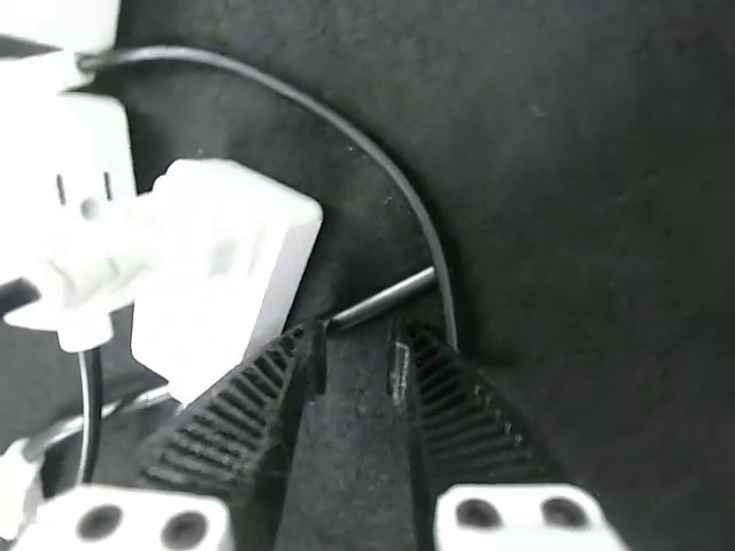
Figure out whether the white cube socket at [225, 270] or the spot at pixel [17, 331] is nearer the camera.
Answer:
The white cube socket at [225, 270].
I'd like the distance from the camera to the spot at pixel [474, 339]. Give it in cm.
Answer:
11.9 cm.
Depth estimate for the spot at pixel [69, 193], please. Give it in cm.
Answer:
11.5 cm.
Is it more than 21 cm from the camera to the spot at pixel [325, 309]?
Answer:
No.
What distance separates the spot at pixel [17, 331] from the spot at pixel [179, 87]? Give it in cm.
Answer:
9.5 cm.
